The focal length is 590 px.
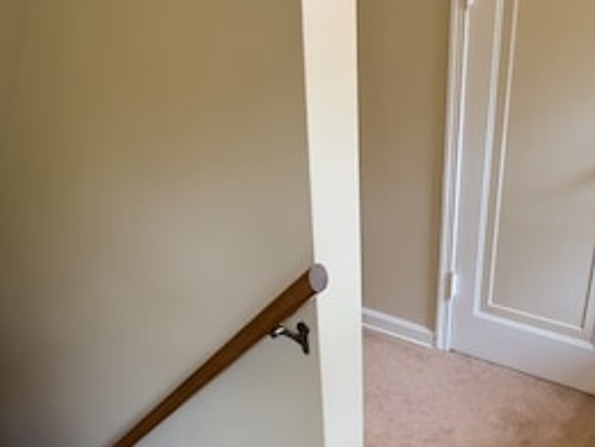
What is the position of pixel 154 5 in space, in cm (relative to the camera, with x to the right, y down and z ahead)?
(-28, -43, 145)

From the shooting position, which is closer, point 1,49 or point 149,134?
point 149,134

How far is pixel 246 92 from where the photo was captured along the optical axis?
1310 millimetres

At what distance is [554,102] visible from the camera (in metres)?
2.18

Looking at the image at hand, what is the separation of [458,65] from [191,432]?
1.68 m

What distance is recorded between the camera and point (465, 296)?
8.55 feet

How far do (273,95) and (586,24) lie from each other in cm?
137

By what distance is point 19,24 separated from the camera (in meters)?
1.82

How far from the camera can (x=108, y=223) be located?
1.77m

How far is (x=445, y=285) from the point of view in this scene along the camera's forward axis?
8.66ft

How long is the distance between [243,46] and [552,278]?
1614 millimetres

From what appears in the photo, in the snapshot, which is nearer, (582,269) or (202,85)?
(202,85)

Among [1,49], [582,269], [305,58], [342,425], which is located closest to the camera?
[305,58]

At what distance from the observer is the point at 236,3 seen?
128cm

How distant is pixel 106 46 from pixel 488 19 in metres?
1.38

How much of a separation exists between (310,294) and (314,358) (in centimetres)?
19

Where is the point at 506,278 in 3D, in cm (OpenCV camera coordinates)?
(91, 24, 244)

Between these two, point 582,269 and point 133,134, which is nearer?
point 133,134

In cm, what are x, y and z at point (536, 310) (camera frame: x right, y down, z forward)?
(102, 37, 237)

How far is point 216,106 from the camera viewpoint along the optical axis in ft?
4.51

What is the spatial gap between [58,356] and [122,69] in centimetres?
116

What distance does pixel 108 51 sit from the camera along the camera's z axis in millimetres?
1602

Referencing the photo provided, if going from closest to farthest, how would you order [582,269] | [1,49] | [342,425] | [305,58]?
[305,58] → [342,425] → [1,49] → [582,269]
